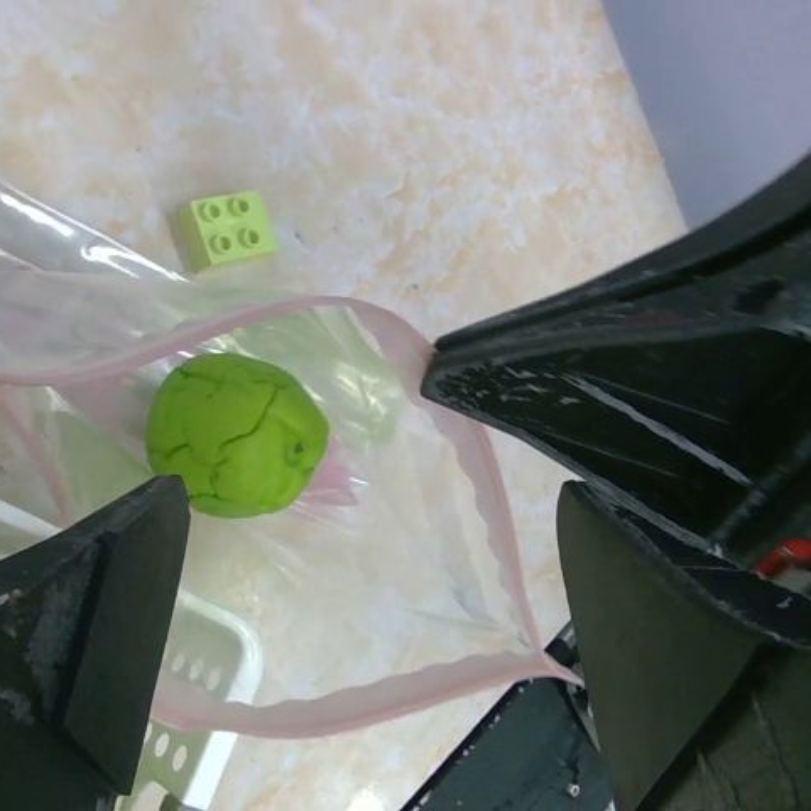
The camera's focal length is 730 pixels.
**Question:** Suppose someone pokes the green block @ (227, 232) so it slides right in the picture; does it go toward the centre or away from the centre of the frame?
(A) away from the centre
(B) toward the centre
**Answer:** (B)

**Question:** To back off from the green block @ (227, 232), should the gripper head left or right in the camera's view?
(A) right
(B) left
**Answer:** (A)

